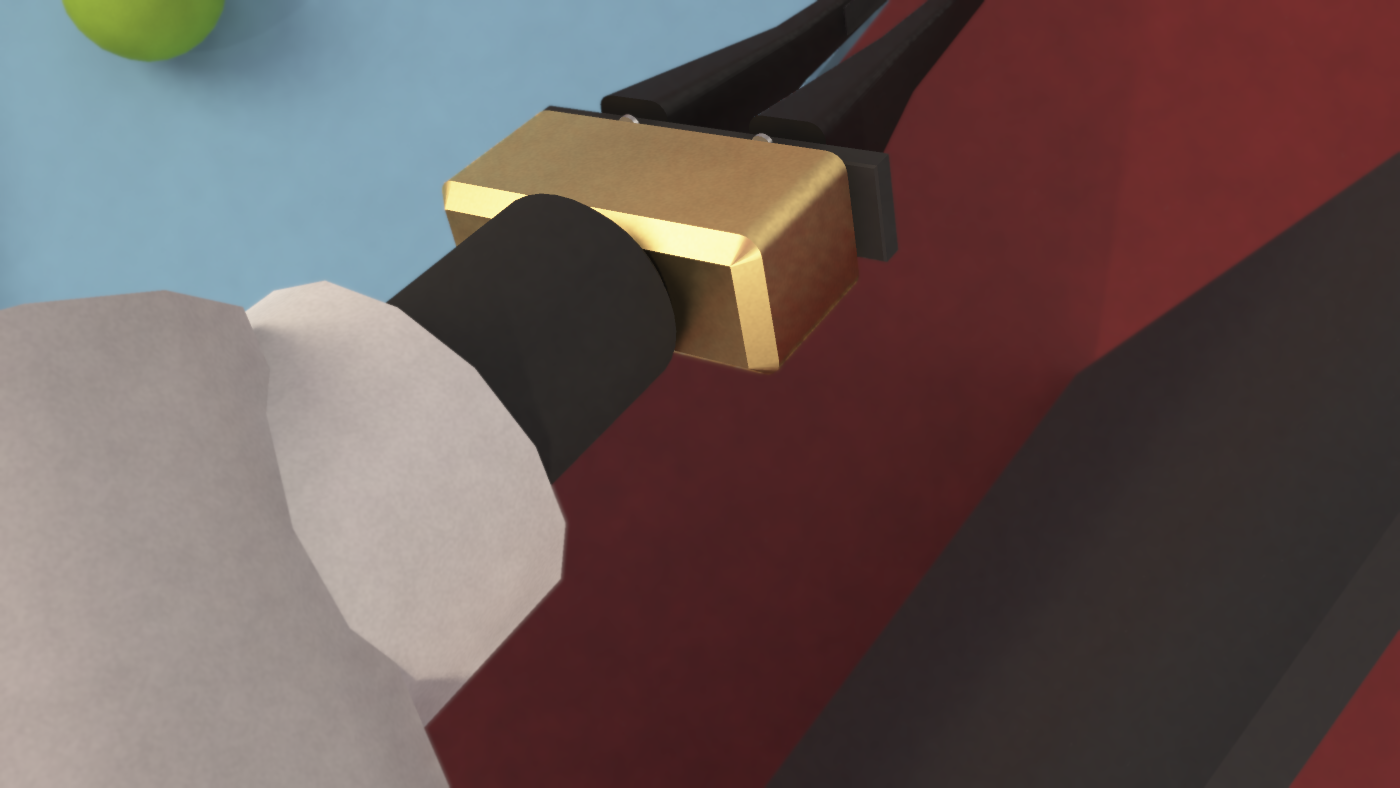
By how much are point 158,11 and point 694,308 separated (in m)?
0.48

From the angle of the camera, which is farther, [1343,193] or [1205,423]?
[1343,193]

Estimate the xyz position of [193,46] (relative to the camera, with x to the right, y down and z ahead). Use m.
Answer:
(-0.240, -0.164, 0.687)

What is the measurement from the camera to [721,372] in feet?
5.17

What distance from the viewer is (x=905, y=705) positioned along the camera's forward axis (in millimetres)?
1049

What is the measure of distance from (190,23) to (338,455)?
0.53 m

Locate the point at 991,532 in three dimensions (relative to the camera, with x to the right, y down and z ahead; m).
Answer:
(0.259, 0.123, 1.289)

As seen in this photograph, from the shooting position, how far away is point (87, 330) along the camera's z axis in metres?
0.19

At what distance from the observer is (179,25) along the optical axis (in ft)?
2.18

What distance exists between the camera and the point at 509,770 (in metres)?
1.51

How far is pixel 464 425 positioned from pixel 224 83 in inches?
21.53

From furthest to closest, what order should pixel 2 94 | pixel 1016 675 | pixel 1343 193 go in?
pixel 1343 193
pixel 1016 675
pixel 2 94

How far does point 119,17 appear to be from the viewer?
2.139ft

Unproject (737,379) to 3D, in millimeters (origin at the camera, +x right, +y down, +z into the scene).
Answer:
(41, -16, 1576)

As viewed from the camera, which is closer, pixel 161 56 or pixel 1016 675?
pixel 161 56

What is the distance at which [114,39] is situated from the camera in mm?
662

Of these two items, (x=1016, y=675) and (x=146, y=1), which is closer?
(x=146, y=1)

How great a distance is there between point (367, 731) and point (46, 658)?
42 mm

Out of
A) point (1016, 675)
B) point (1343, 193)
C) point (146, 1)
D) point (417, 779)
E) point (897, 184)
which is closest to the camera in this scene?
point (417, 779)

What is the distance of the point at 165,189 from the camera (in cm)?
69.9

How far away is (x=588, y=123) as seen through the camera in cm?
30.9

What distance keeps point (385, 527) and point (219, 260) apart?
52.5cm

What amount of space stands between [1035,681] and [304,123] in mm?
455
